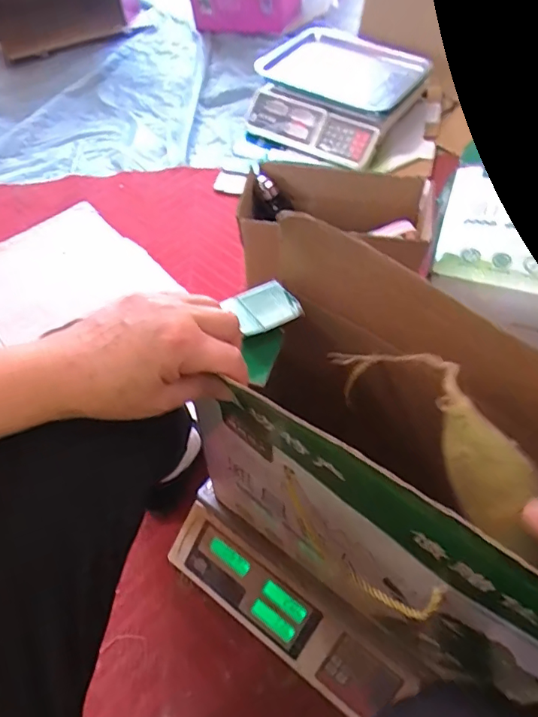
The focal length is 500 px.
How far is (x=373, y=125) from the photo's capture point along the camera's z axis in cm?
112.2

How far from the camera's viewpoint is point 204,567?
2.119 ft

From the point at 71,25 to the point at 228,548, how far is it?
1576 millimetres

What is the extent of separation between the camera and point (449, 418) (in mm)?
318

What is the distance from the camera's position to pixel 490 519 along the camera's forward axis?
0.304m

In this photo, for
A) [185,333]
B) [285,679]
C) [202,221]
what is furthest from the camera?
[202,221]

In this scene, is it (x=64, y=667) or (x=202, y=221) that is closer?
(x=64, y=667)

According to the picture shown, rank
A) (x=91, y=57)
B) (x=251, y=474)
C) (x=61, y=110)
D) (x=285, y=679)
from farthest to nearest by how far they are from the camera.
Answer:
1. (x=91, y=57)
2. (x=61, y=110)
3. (x=285, y=679)
4. (x=251, y=474)

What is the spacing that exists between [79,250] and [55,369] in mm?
873

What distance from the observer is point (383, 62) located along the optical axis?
132.7cm

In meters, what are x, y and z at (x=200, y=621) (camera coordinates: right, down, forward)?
(-0.087, 0.335, 0.642)

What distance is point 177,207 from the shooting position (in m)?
1.081

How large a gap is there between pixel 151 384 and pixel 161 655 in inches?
19.60

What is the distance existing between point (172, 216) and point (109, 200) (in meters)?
0.163

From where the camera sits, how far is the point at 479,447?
30.8 centimetres

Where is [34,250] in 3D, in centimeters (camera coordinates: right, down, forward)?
(-49.1, -22.5, 105.3)

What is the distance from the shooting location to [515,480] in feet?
0.987

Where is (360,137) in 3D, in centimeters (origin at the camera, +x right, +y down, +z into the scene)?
(20.6, -49.8, 113.4)

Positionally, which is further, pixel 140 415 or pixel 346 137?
pixel 346 137

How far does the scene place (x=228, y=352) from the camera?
0.307 metres

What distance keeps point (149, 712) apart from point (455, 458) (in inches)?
20.51

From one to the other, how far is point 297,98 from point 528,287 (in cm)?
74.4

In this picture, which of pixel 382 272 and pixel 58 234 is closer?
pixel 382 272
